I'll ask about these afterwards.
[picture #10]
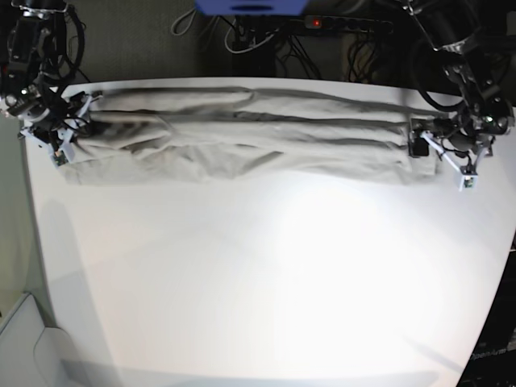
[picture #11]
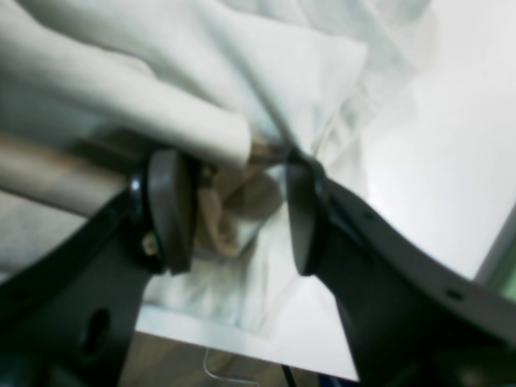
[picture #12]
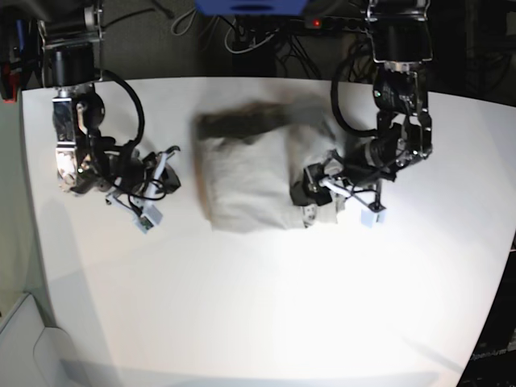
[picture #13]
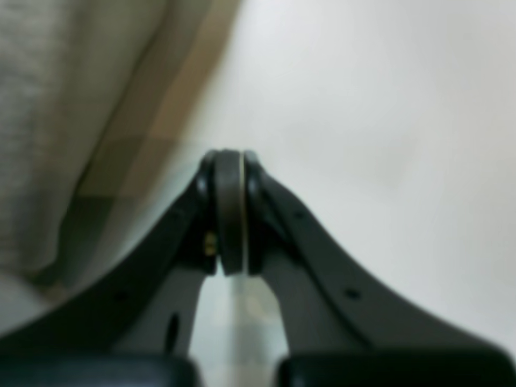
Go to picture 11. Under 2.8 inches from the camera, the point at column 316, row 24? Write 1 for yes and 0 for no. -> 0
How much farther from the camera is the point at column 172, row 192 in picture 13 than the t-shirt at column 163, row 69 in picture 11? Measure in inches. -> 1.0
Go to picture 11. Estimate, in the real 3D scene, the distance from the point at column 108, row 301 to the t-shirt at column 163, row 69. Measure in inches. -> 3.1
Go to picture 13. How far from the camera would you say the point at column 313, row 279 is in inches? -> 2.5
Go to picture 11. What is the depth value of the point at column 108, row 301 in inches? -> 2.7
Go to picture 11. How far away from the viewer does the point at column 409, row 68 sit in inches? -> 5.1
